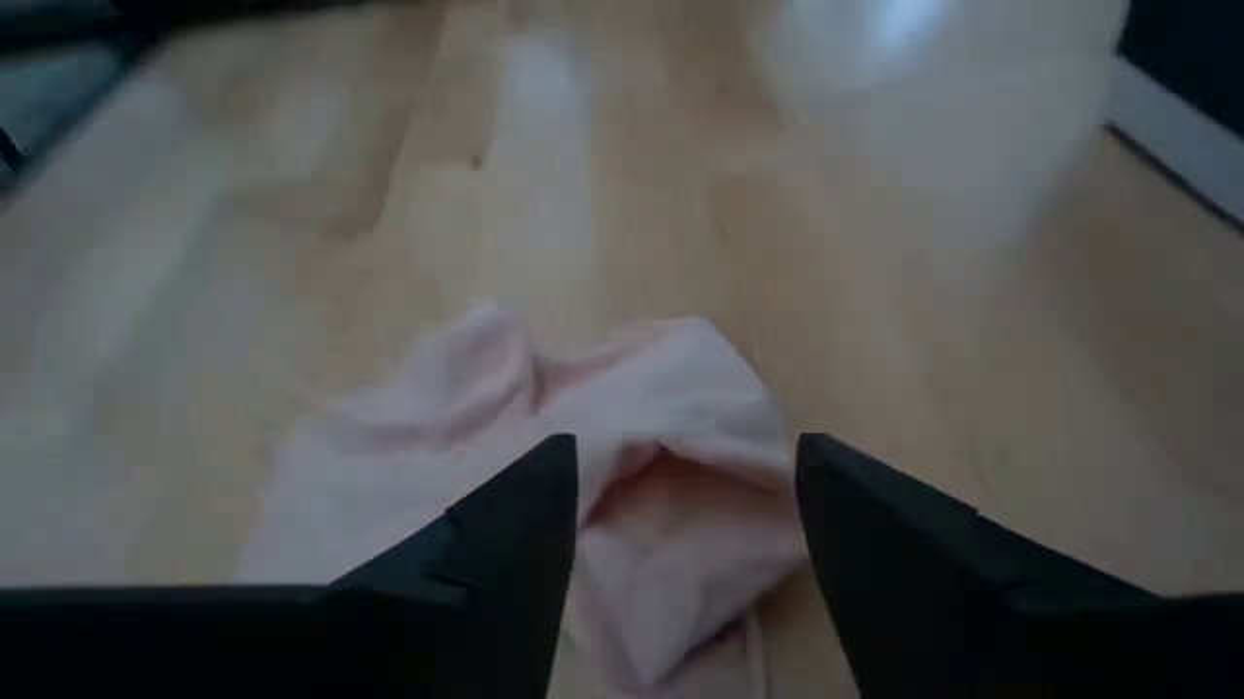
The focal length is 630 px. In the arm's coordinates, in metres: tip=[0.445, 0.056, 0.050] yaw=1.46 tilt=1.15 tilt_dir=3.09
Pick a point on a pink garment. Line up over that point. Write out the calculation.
Pink garment: at (689, 544)
Where the gripper would land: (699, 573)
Offset right in the image ≈ -0.002 m
Offset up in the image ≈ 0.007 m
Image right, in the arm's axes = (cos(yaw), sin(yaw)) = (cos(1.46), sin(1.46)) = (0.111, 0.994)
Image up, in the arm's axes = (-sin(yaw), cos(yaw)) = (-0.994, 0.111)
Move = offset right · image right + offset up · image up = -0.002 · (0.111, 0.994) + 0.007 · (-0.994, 0.111) = (-0.007, -0.001) m
New position = tip + move = (0.445, 0.056) + (-0.007, -0.001) = (0.438, 0.055) m
Length of the move = √((-0.007)² + (-0.001)²) = 0.007 m
Lined up before moving (within 0.02 m)? 0.007 < 0.02, so yes
